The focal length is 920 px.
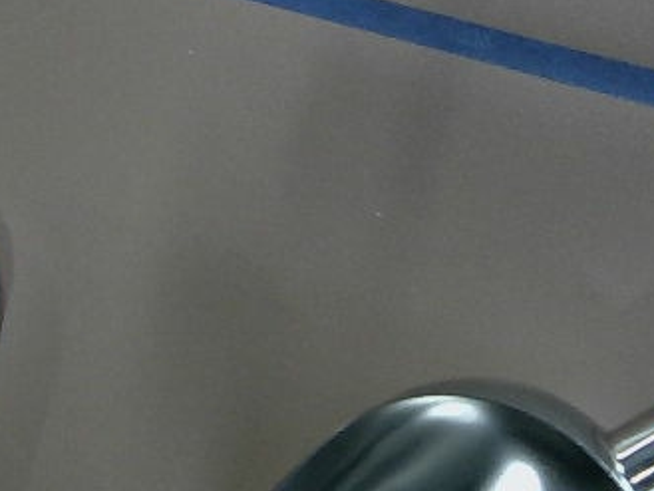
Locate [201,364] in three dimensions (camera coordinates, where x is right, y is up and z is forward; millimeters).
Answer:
(-38, -37, 287)

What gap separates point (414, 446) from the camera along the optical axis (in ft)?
0.783

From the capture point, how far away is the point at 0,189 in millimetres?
295

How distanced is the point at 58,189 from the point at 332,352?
0.100m

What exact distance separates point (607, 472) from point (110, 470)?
0.156m

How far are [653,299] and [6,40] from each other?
0.692ft

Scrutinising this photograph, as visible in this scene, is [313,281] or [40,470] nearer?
[313,281]

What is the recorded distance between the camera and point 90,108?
0.941 ft

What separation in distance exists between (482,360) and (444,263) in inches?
1.20

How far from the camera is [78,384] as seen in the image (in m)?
0.296

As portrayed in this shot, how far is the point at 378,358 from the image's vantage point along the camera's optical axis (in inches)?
10.82

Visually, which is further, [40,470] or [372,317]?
[40,470]

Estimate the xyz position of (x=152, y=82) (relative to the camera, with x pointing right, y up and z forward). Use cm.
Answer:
(-5.3, 5.0, 28.2)

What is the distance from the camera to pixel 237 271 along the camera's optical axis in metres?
0.282

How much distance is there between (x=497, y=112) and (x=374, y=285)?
2.45 inches

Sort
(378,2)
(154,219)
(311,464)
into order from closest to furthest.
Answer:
(311,464) → (378,2) → (154,219)

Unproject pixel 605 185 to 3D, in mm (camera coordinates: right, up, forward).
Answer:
(79, 17, 257)

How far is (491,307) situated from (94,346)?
0.124m

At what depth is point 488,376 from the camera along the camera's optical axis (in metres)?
0.269

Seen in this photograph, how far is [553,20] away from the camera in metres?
0.256

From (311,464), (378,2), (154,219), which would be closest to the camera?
(311,464)

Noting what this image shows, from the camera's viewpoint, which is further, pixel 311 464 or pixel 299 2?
pixel 299 2

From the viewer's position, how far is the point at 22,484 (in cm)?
30.3
